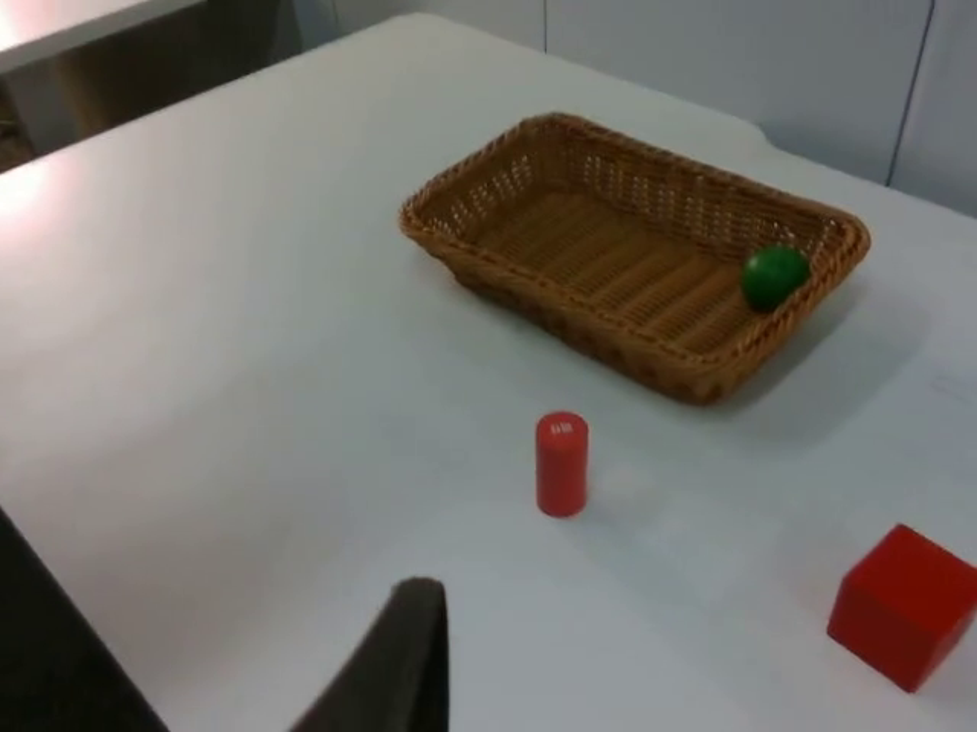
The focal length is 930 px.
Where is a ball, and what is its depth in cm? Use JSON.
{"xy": [776, 276], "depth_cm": 60.7}
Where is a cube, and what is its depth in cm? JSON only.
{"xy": [904, 604], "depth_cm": 41.8}
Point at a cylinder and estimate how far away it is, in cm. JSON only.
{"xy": [562, 464], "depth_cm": 49.8}
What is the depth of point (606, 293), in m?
0.663
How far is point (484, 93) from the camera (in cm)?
96.3
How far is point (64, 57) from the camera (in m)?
1.233
